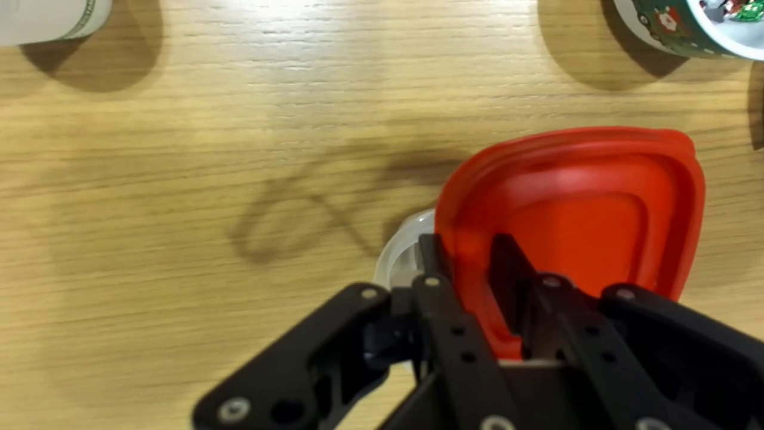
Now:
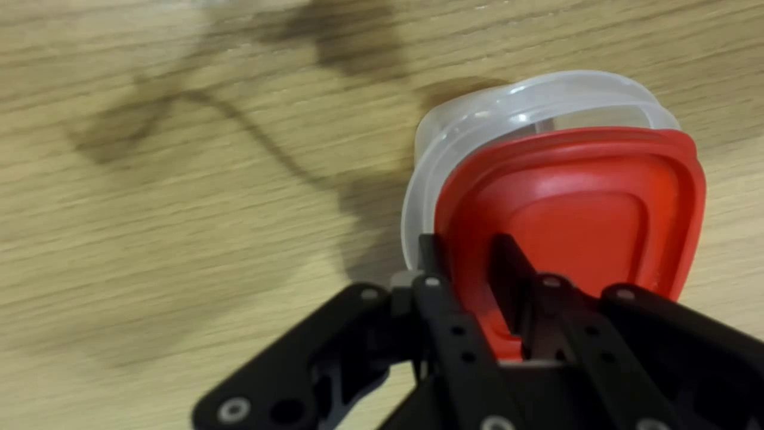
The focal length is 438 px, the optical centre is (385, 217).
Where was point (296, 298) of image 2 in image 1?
hidden
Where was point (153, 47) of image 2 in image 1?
[235, 154]
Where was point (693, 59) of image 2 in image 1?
hidden
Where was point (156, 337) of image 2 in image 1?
[183, 364]
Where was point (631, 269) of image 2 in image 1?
moved
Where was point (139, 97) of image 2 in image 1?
[219, 183]
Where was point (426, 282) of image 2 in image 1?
on the gripper
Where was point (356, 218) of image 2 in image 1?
hidden
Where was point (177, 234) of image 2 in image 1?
[220, 281]
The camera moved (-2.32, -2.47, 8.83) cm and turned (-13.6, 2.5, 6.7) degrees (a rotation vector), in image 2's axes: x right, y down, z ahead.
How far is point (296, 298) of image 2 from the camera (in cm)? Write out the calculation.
Same point in image 1: hidden, so can't triangulate
Depth by eye ≈ 28.6 cm
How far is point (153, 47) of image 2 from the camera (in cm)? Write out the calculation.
Same point in image 1: (235, 154)
Lens distortion: small
With the camera's turn undone = (235, 154) rotated by (13.6, -2.5, -6.7) degrees = (190, 61)
Shift in x = 190 − 153 = 37 px
Pixels from centre = 190 − 385 = -195 px
Depth = (focal length × move right − pixels from centre × move ahead) / shift = (438 × (-2.32) − (-195) × 8.83) / 37 = (-1016.16 − (-1721.85)) / 37 = 705.69 / 37 = 19.1 cm
